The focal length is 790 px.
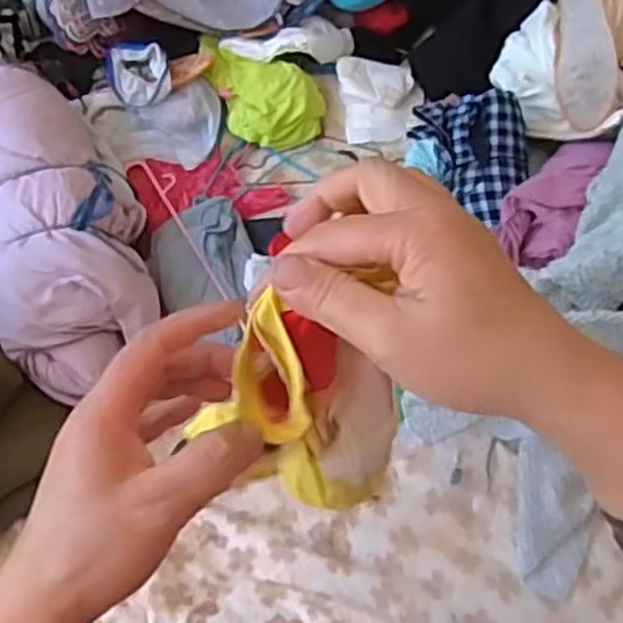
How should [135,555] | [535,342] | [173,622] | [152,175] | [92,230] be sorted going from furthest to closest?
1. [152,175]
2. [92,230]
3. [173,622]
4. [135,555]
5. [535,342]

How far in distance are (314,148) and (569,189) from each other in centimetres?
39.0

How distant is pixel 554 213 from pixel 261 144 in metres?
0.434

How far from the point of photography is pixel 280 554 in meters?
0.859

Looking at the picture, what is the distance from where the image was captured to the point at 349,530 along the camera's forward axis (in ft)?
2.846

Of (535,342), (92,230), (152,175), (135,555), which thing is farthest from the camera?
(152,175)

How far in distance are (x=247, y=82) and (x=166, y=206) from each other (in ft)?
0.774

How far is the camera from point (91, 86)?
3.733ft

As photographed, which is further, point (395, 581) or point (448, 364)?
point (395, 581)

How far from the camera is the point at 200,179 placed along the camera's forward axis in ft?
3.574

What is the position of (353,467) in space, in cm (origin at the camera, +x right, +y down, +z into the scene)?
(2.3, 8.5, 44.3)

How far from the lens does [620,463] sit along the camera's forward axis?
294 millimetres

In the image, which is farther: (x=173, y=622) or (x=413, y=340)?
(x=173, y=622)

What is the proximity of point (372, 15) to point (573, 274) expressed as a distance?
62.7cm

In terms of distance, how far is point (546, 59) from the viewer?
999 millimetres

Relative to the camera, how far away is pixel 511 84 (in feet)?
3.305

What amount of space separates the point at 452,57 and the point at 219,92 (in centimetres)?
34.3

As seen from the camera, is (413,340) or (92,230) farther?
(92,230)

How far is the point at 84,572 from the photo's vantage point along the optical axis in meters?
0.319

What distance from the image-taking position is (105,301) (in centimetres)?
84.8

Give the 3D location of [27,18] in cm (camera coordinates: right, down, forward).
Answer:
(-46.1, -47.7, 125.2)

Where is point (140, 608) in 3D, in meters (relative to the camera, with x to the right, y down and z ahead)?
(-0.172, 0.298, 0.829)

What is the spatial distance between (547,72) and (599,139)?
12.8cm
